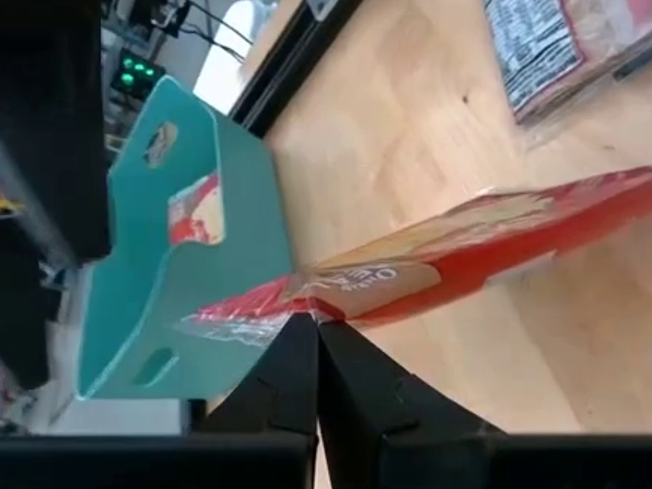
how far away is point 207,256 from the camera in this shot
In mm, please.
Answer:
316mm
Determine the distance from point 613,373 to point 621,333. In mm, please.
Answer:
16mm
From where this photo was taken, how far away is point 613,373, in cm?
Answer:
19.9cm
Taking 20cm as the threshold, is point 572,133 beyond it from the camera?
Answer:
Yes
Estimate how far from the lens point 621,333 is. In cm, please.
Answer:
20.2cm
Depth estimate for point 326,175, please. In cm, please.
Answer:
40.2cm
